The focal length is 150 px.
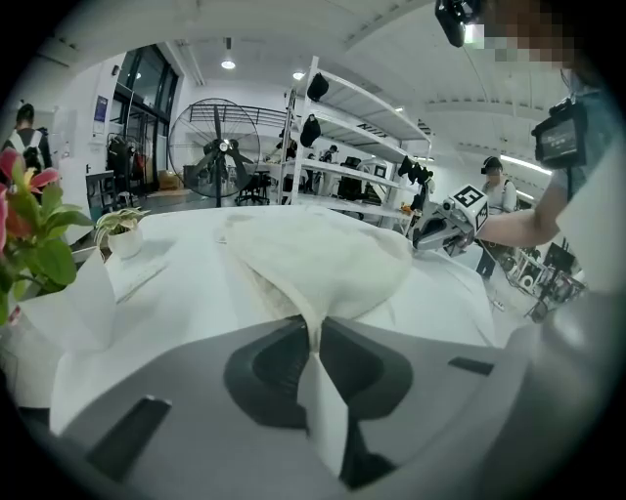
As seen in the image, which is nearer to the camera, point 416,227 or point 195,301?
point 195,301

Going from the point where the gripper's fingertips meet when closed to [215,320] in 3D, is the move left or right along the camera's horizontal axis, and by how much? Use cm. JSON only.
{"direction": "left", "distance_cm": 9.6}

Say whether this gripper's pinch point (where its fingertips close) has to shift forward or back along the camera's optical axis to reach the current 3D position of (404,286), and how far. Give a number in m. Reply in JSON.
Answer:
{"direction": "forward", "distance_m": 0.086}

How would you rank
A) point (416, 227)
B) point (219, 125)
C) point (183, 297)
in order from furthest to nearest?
point (219, 125)
point (416, 227)
point (183, 297)

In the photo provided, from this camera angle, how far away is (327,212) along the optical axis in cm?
61.2

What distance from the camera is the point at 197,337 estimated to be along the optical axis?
3.64 inches

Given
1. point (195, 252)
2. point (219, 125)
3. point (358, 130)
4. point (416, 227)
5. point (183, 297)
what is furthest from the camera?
point (358, 130)

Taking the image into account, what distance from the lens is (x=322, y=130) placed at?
4.510 ft

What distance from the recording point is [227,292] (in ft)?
0.479

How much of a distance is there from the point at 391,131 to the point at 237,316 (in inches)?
109.07

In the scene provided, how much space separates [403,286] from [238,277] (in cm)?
22.7

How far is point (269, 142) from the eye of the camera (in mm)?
5475

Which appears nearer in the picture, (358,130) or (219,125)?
(219,125)

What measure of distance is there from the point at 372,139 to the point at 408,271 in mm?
1627

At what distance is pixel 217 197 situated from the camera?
1.110m

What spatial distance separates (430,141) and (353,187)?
1.564m

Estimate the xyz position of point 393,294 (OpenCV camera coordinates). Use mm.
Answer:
(108, 64, 176)

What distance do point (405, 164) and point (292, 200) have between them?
148.2 cm

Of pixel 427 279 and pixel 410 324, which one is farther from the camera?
pixel 427 279

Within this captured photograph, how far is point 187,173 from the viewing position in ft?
2.594

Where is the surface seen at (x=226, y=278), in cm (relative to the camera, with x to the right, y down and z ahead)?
(-10.6, 4.0, 16.5)

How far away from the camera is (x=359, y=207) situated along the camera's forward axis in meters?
1.663

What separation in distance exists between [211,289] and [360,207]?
1.755m

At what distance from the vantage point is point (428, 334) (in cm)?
12.3

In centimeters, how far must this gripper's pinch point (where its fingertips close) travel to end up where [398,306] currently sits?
11.2

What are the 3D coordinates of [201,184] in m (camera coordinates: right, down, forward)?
(-0.836, -0.472, 0.908)

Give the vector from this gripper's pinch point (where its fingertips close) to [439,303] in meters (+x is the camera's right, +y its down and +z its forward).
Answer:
(0.181, 0.031, 0.060)
